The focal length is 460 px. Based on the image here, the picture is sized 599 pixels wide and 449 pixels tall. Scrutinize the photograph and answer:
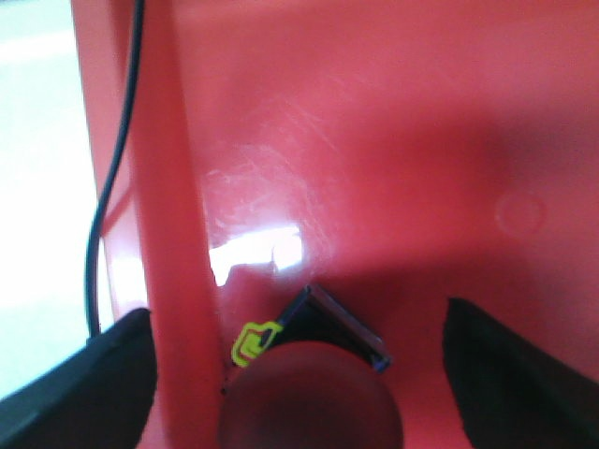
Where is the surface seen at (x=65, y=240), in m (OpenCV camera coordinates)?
(-0.088, 0.010, 0.178)

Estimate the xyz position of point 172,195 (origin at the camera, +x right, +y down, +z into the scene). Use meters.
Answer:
(-0.042, -0.006, 0.159)

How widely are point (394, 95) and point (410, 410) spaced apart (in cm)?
11.2

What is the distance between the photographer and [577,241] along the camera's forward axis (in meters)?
0.161

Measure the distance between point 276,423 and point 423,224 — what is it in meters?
0.096

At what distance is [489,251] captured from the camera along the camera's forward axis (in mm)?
163

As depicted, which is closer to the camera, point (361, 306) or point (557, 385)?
point (557, 385)

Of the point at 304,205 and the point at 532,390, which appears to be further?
the point at 304,205

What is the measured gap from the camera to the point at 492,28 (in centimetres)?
16.4

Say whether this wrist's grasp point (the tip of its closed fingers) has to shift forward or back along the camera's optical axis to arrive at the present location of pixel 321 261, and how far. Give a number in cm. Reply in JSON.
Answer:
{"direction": "forward", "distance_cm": 5.2}

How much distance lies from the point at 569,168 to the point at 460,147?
0.123 ft

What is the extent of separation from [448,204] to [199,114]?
0.096m

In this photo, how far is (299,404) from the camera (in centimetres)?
9.1

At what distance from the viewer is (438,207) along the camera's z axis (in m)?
0.164

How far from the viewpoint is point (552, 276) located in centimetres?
16.1

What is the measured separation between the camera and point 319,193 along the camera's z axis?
6.66 inches

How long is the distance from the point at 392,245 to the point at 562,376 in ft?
0.293

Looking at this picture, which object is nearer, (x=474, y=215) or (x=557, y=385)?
(x=557, y=385)

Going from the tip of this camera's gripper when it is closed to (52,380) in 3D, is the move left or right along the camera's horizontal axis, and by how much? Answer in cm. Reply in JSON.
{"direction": "left", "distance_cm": 4.5}

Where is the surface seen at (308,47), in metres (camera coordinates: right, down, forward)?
(0.004, -0.061, 0.169)

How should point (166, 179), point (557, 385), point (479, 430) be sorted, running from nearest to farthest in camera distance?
point (557, 385)
point (479, 430)
point (166, 179)

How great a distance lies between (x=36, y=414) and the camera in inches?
2.76

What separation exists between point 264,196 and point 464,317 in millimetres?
88

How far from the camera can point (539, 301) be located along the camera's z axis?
16.2 cm

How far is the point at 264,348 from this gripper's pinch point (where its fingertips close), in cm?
2.0

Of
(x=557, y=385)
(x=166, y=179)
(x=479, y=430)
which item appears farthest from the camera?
(x=166, y=179)

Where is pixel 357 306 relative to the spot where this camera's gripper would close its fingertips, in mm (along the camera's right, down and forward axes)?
(19, 1, 50)
